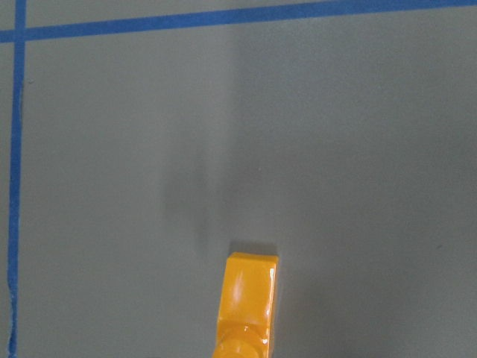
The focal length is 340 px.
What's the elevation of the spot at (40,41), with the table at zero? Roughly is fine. 0 centimeters.
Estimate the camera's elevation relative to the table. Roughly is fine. 23 centimeters.
